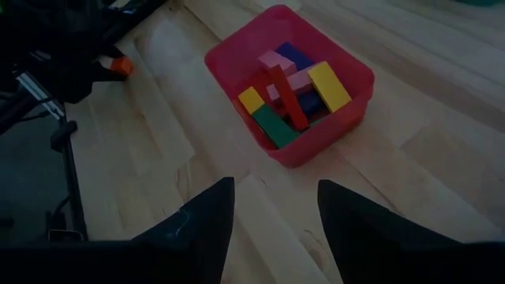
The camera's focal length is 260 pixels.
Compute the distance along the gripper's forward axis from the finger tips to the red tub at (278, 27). approximately 11.2 inches
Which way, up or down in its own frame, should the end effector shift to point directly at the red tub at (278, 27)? up
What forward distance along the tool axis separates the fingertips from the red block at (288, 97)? approximately 7.4 inches
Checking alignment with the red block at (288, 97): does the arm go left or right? right
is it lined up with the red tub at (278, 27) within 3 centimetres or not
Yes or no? no
